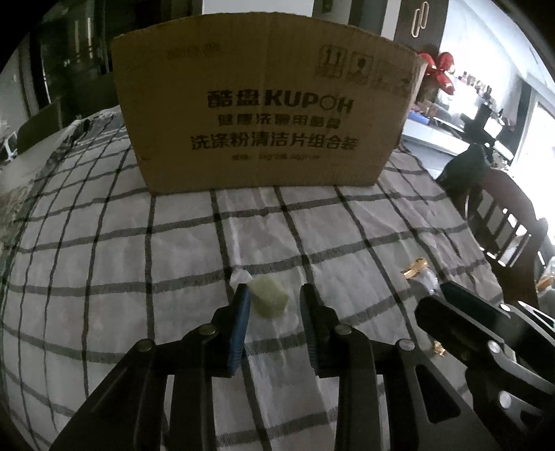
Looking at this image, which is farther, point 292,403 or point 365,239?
point 365,239

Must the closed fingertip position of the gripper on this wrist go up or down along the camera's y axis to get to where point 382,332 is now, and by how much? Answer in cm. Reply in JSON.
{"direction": "down", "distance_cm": 3.1}

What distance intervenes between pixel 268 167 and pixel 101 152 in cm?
28.1

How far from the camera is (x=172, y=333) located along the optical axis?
0.111 m

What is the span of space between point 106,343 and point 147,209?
12.0cm

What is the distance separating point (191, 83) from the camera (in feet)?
0.333

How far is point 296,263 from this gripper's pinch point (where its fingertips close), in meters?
0.029

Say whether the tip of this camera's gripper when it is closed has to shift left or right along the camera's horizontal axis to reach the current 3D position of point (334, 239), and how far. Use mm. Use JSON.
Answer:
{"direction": "right", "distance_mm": 47}

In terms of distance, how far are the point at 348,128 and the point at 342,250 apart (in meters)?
0.097

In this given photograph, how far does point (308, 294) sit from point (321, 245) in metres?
0.061

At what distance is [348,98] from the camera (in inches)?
4.85

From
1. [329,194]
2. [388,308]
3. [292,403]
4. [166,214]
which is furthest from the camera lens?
[329,194]

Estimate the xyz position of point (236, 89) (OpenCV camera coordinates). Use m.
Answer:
(-0.025, -0.094, 0.111)

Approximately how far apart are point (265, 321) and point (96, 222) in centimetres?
18.3

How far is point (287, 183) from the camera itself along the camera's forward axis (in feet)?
0.630

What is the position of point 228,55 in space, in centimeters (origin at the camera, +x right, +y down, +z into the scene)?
(-2.8, -10.7, 9.1)

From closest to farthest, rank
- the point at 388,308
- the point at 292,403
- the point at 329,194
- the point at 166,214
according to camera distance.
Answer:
1. the point at 292,403
2. the point at 388,308
3. the point at 166,214
4. the point at 329,194

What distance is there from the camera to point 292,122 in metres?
0.138

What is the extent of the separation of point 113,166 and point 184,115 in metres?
0.173

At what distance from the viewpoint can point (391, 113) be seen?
0.440 feet

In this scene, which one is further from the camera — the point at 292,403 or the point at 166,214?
the point at 166,214

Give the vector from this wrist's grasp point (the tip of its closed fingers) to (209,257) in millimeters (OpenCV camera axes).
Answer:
(-46, -20, 16)

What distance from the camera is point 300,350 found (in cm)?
11.3

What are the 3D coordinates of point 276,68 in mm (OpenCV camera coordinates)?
(1, -104, 103)

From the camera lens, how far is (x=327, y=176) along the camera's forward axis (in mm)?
191

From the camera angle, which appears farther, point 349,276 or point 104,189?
point 104,189

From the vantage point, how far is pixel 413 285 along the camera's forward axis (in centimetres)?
8.9
